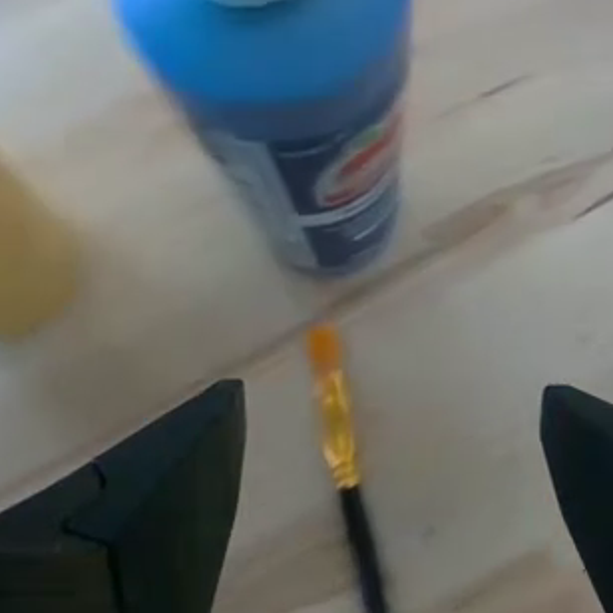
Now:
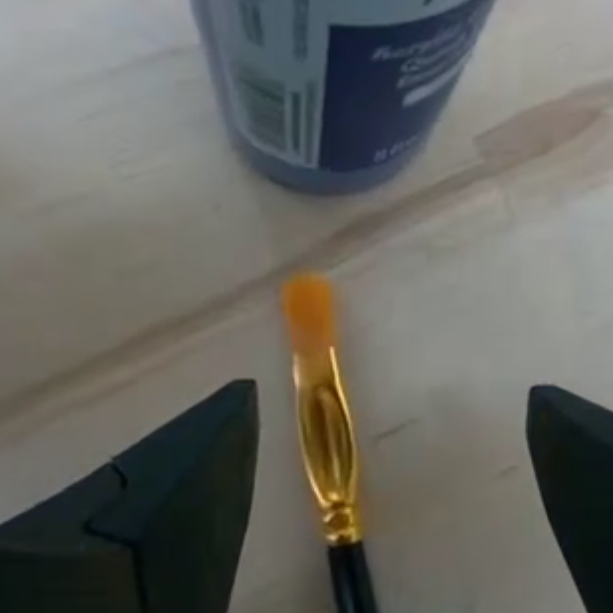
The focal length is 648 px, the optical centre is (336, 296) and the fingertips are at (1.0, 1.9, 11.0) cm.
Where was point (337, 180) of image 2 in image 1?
[334, 269]
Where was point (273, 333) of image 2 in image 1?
[301, 363]
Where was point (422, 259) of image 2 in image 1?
[396, 309]
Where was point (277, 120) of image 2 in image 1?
[289, 248]
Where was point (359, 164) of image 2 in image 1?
[342, 262]
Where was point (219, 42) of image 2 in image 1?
[250, 208]
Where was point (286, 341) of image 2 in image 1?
[308, 368]
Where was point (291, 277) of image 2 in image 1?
[312, 328]
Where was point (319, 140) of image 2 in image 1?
[313, 257]
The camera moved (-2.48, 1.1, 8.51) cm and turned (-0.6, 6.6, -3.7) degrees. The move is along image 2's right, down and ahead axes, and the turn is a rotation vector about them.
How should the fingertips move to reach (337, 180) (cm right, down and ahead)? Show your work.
Same point in image 1: (334, 269)
Lens distortion: small
With the camera's turn undone = (334, 269) rotated by (0.6, -6.6, 3.7) degrees = (261, 259)
Parallax in y = 259 − 180 = 79 px
Pixels from centre = 259 − 296 = -37 px
Depth = (focal length × move down − pixels from centre × move ahead) ÷ parallax = (648 × 1.1 − (-37) × 8.51) ÷ 79 = (712.8 − (-314.87)) ÷ 79 = 1027.67 ÷ 79 = 13.0 cm
Right of the camera = (x − centre x) × depth ÷ focal length = (337 − 336) × 13.0 ÷ 648 = 0.0 cm
Down from the camera = (y − centre y) × depth ÷ focal length = (180 − 296) × 13.0 ÷ 648 = -2.3 cm
From the fingertips = (right, down, depth) − fingertips = (0.0, -2.3, 13.0) − (1.0, 1.9, 11.0) = (-1.0, -4.2, 2.0) cm
Is that point where the fingertips would close? no
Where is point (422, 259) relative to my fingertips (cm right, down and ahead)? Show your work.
Same point in image 1: (396, 309)
Lens distortion: small
With the camera's turn undone = (396, 309) rotated by (0.6, -6.6, 3.7) degrees = (320, 304)
Parallax in x = 320 − 422 = -102 px
Pixels from centre = 320 − 336 = -16 px
Depth = (focal length × move right − pixels from centre × move ahead) ÷ parallax = (648 × (-2.48) − (-16) × 8.51) ÷ (-102) = (-1607.04 − (-136.16)) ÷ (-102) = -1470.88 ÷ (-102) = 14.4 cm
Right of the camera = (x − centre x) × depth ÷ focal length = (422 − 336) × 14.4 ÷ 648 = 1.9 cm
Down from the camera = (y − centre y) × depth ÷ focal length = (259 − 296) × 14.4 ÷ 648 = -0.8 cm
From the fingertips = (right, down, depth) − fingertips = (1.9, -0.8, 14.4) − (1.0, 1.9, 11.0) = (0.9, -2.7, 3.4) cm
Is that point where the fingertips would close? no
